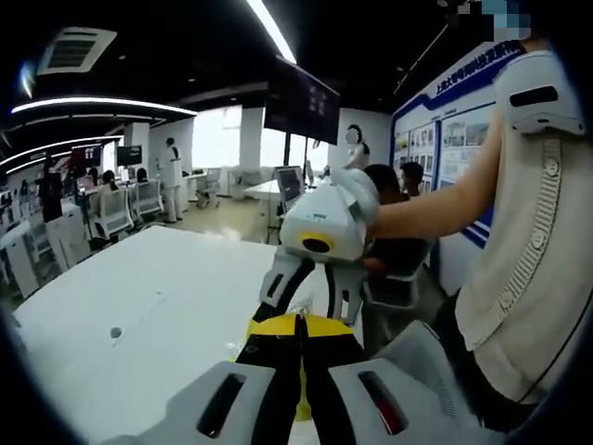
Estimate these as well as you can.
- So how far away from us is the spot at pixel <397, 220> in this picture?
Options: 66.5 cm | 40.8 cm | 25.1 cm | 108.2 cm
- 25.1 cm
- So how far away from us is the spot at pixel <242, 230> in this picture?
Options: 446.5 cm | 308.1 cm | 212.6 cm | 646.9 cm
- 308.1 cm
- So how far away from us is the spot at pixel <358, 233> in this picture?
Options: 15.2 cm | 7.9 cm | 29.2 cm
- 15.2 cm
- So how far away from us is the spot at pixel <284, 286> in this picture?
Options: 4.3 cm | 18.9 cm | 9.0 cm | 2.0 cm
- 18.9 cm
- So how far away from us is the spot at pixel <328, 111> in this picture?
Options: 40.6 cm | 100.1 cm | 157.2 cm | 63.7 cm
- 100.1 cm
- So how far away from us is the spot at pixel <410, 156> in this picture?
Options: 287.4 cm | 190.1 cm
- 287.4 cm
